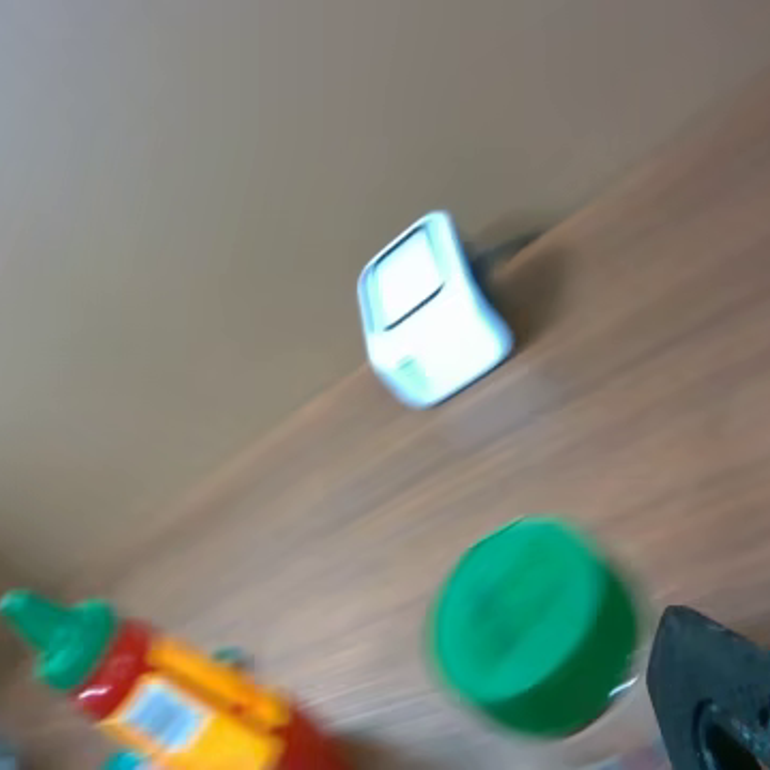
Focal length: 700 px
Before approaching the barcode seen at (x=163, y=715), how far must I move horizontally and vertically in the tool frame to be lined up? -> left: 2.6 in / down: 7.2 in
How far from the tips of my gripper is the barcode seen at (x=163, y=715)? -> 9.5 in
